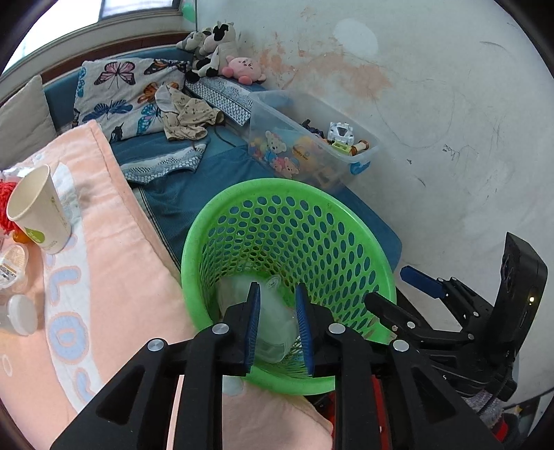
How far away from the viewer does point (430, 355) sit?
0.309 feet

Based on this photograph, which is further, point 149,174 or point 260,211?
point 149,174

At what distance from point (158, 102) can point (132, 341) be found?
3.271ft

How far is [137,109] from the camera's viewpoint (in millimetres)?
687

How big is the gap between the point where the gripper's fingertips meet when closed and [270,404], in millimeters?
112

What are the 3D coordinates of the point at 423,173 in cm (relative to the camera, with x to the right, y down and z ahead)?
(53.6, -22.7, 62.2)

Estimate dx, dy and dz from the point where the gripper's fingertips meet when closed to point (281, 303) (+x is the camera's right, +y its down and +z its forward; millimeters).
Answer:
(10, 108, 301)

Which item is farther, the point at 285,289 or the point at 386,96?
the point at 386,96

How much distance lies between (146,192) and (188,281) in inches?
21.84

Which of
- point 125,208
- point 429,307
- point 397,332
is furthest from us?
point 429,307

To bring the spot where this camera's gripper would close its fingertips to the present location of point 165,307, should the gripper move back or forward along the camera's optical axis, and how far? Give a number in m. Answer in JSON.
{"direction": "forward", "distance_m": 0.035}

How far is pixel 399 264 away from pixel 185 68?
4.843 ft

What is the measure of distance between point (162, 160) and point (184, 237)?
1.185ft

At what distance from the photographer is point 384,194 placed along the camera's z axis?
78.0 cm

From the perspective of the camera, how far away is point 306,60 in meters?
0.678

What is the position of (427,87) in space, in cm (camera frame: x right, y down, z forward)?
(50.3, -49.5, 44.2)

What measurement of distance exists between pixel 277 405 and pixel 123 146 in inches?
38.82

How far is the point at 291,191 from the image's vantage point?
0.303 metres

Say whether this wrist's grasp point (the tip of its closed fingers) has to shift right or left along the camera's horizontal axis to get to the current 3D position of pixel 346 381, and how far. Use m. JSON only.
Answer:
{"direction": "right", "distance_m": 0.022}

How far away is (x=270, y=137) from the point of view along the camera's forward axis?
2.215 ft

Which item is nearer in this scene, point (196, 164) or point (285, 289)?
point (285, 289)

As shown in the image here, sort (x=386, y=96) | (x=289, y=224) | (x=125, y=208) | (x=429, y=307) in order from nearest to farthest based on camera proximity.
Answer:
1. (x=125, y=208)
2. (x=289, y=224)
3. (x=386, y=96)
4. (x=429, y=307)

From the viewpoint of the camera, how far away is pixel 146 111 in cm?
70.7

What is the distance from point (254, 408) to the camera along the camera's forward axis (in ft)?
0.449

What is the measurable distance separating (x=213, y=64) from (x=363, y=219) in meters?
1.028

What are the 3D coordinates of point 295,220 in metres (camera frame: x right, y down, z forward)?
(0.031, -0.024, 0.347)

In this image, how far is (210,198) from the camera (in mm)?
631
